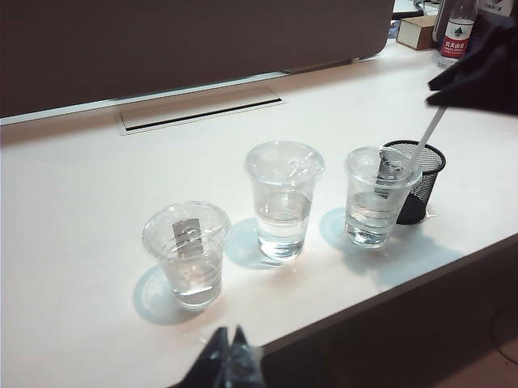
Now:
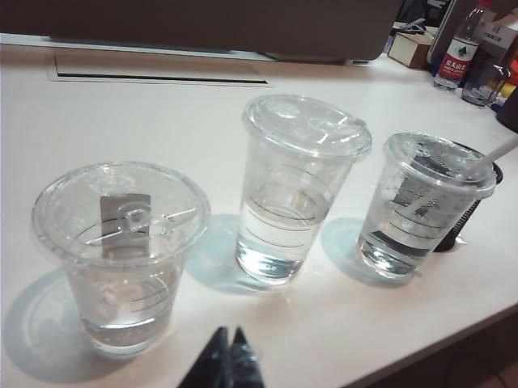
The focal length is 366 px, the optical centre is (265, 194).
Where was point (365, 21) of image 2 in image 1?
[363, 23]
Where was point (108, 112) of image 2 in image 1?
[165, 153]
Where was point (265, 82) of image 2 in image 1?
[280, 99]
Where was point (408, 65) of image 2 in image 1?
[415, 47]
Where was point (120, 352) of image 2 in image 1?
[196, 307]
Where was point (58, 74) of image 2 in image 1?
[126, 129]
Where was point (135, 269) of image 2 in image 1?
[196, 261]
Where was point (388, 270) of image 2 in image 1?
[365, 242]
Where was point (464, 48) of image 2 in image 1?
[459, 29]
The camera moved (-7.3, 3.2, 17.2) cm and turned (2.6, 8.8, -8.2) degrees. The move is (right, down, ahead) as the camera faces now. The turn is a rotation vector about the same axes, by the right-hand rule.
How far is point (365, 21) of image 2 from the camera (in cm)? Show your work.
Same point in image 1: (363, 23)
Lens distortion: small
Without the rotation = (363, 23) rotated by (-2.6, -8.8, 8.2) degrees = (324, 59)
Disparity in x = 324 − 365 = -41 px
Pixels from centre = 324 − 265 = 59 px
Depth = (focal length × move right − pixels from centre × move ahead) ÷ disparity = (366 × (-7.3) − 59 × 17.2) ÷ (-41) = (-2671.8 − 1014.8) ÷ (-41) = -3686.6 ÷ (-41) = 89.9 cm
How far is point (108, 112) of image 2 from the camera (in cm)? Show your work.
Same point in image 1: (165, 153)
Lens distortion: small
Without the rotation = (165, 153) rotated by (-2.6, -8.8, 8.2) degrees = (109, 149)
Disparity in y = 149 − 112 = 37 px
Pixels from centre = 149 − 194 = -45 px
Depth = (focal length × move down − pixels from centre × move ahead) ÷ disparity = (366 × 3.2 − (-45) × 17.2) ÷ 37 = (1171.2 − (-774)) ÷ 37 = 1945.2 ÷ 37 = 52.6 cm
